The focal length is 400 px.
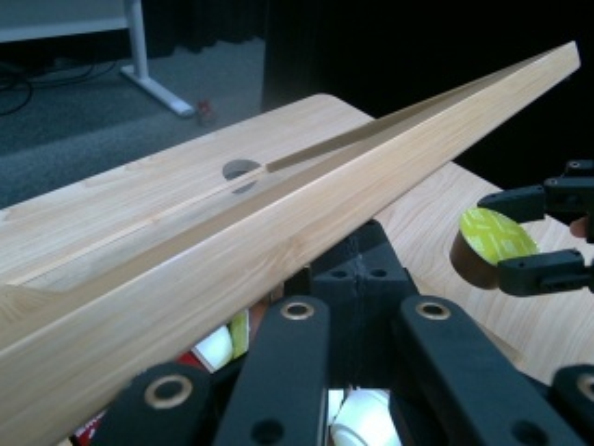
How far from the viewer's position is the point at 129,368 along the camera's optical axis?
62 mm

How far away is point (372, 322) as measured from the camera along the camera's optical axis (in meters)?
0.08

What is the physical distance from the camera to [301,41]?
4.116ft

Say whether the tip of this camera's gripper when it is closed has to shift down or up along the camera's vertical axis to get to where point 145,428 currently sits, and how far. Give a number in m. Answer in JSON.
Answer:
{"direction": "down", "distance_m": 0.017}

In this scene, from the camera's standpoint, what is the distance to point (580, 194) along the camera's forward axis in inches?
9.46

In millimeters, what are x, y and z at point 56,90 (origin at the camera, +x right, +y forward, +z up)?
(-1055, 1769, 583)

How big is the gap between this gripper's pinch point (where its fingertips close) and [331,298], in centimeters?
3.3

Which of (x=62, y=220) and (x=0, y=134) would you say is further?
(x=0, y=134)

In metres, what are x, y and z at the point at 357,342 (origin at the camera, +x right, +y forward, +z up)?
(0.012, 0.082, -0.025)

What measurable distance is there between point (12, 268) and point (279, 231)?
337mm

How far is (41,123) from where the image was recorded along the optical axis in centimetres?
157.7

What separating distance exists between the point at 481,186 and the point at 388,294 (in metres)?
0.50

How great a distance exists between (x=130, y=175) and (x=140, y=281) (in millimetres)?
401

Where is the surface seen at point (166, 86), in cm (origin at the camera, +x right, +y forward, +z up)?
(-62.9, 194.0, 65.6)

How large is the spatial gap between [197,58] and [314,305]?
7.871ft

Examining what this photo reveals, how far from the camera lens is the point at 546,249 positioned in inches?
17.69

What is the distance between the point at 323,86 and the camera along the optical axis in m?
1.24

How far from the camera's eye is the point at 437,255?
41.5 centimetres

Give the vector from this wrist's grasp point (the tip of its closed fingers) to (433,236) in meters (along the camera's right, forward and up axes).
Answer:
(0.137, 0.321, -0.008)

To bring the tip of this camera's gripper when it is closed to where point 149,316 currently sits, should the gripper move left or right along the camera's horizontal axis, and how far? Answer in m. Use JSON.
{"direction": "left", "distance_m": 0.034}

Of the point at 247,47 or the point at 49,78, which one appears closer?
the point at 49,78

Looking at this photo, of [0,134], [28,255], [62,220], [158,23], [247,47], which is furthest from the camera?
[247,47]

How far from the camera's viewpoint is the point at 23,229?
35.5 cm

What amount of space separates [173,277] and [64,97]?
6.580 ft

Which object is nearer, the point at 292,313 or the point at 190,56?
the point at 292,313

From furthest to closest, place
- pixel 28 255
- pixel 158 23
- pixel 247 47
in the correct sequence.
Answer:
pixel 247 47 → pixel 158 23 → pixel 28 255

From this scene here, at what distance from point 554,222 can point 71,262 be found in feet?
1.69
